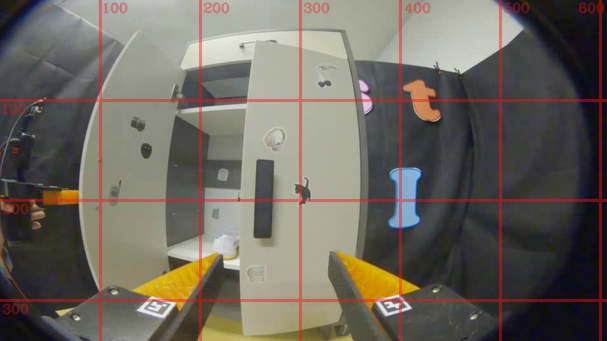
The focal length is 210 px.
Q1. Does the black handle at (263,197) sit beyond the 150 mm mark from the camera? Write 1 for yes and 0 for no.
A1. 1

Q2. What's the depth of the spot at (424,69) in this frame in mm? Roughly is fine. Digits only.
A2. 934

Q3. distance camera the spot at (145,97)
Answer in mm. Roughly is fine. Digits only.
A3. 332

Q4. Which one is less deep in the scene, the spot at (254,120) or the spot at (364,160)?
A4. spot at (254,120)

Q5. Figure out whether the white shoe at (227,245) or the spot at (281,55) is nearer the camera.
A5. spot at (281,55)

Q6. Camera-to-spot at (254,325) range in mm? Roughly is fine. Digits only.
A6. 294

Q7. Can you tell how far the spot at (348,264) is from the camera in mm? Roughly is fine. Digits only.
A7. 126

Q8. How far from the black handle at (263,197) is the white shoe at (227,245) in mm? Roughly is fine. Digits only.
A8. 237

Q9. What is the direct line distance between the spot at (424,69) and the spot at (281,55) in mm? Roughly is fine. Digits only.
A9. 1050

